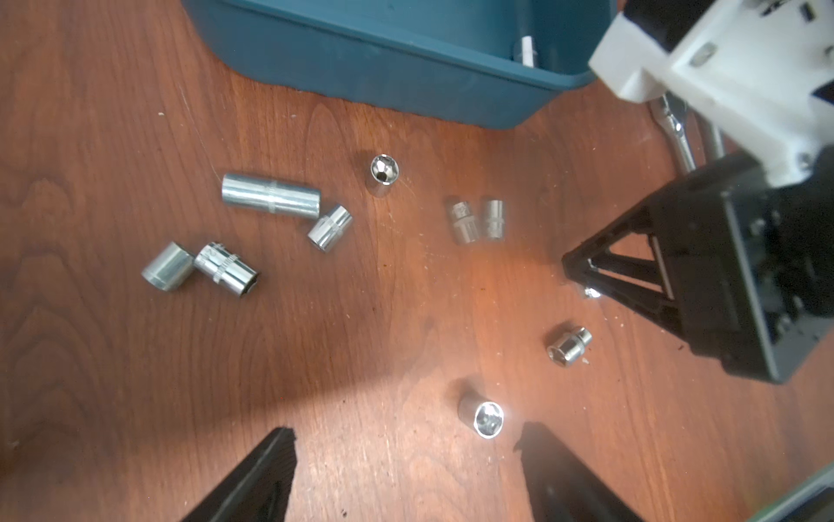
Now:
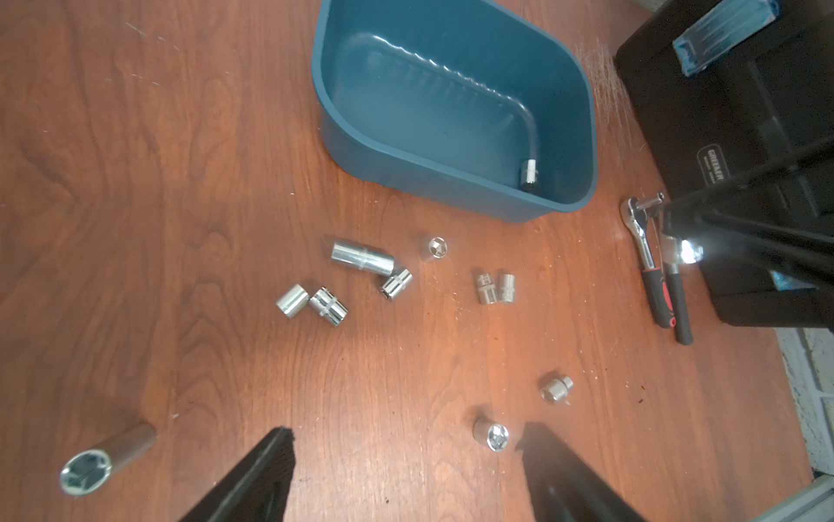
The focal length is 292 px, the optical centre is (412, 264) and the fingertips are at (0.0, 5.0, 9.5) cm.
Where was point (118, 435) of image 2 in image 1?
out of view
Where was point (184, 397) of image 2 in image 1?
[25, 417]
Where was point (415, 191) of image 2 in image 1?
[345, 91]
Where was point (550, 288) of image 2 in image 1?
[556, 215]
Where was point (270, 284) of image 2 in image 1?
[141, 247]
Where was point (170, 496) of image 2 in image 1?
out of view
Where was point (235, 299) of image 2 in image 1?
[87, 273]
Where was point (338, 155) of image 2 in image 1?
[222, 46]
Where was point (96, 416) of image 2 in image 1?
out of view
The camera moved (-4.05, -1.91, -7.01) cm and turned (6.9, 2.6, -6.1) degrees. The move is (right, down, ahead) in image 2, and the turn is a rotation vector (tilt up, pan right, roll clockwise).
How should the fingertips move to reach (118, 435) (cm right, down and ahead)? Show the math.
In image 1: out of view, so can't triangulate
Depth ≈ 15.3 cm
Right of the camera ≈ -15.5 cm
Down from the camera ≈ 8.4 cm
Offset = (right, down, depth) − fingertips = (-15.5, 8.4, 15.3) − (0.0, 5.0, 9.5) = (-15.5, 3.4, 5.8) cm
Between the fingers? no
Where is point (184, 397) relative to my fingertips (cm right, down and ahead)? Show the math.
In image 1: (25, 417)
Lens distortion: small
Corrected for the turn = (25, 417) rotated by (-6.9, -2.6, 6.1) degrees = (-62, 427)
Disparity in x = -62 − 184 = -246 px
Pixels from centre = -62 − 412 = -474 px
Depth = (focal length × move right − pixels from centre × move ahead) ÷ disparity = (292 × (-4.05) − (-474) × (-7.01)) ÷ (-246) = (-1182.6 − 3322.74) ÷ (-246) = -4505.34 ÷ (-246) = 18.3 cm
Right of the camera ≈ -14.3 cm
Down from the camera ≈ 7.8 cm
Offset = (right, down, depth) − fingertips = (-14.3, 7.8, 18.3) − (0.0, 5.0, 9.5) = (-14.3, 2.8, 8.8) cm
Between the fingers? no
